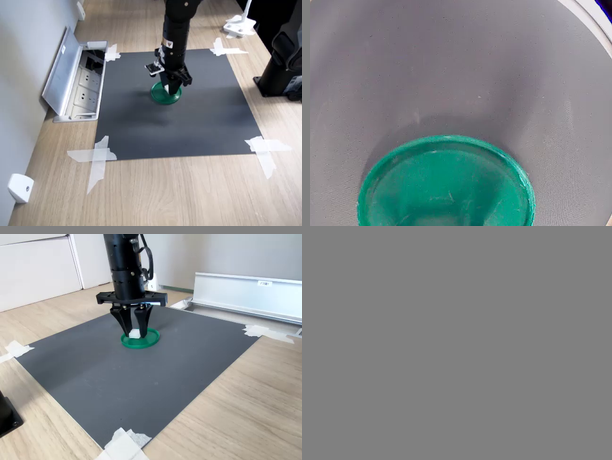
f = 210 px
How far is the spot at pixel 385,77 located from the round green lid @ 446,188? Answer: around 5.7 cm
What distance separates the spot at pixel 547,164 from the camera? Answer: around 9.2 cm
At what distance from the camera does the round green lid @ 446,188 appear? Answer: around 8.2 cm
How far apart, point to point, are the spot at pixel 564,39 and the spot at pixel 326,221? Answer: around 19.0 cm
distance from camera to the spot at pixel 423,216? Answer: around 8.0 cm
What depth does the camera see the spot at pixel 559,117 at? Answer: around 9.6 cm
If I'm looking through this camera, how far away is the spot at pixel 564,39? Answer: around 10.4 cm
